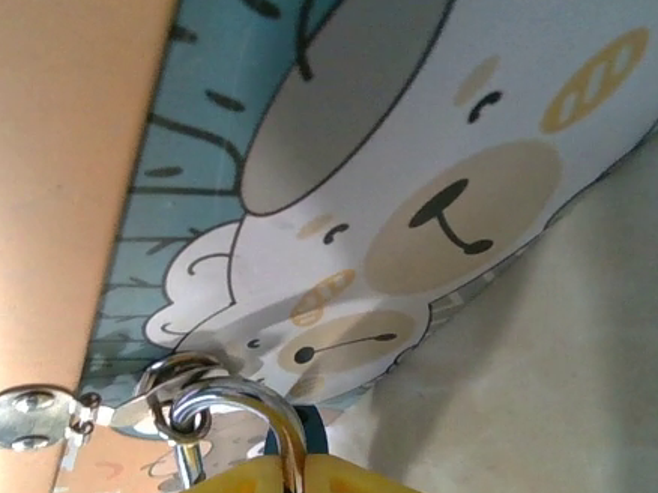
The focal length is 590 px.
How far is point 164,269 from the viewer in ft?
0.217

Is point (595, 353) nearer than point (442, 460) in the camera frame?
Yes

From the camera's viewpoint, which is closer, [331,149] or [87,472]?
[331,149]

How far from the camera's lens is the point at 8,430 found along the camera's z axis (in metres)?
0.079

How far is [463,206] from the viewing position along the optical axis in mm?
73

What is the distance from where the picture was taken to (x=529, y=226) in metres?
0.081

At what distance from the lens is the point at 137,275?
0.214 feet

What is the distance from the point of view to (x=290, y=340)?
0.298 ft

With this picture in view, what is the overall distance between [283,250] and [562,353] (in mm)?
40

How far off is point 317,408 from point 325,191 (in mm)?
69

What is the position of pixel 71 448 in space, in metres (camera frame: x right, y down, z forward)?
(-0.044, 0.034, 0.096)

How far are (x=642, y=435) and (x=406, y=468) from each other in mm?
48

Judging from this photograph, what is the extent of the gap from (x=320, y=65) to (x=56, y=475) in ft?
0.302

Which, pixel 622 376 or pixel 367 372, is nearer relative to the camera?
pixel 622 376

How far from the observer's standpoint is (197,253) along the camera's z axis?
0.216 feet

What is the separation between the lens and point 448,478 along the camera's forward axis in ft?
0.323

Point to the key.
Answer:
(311, 426)

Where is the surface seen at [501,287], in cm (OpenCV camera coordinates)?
(2.6, 0.6, 9.0)
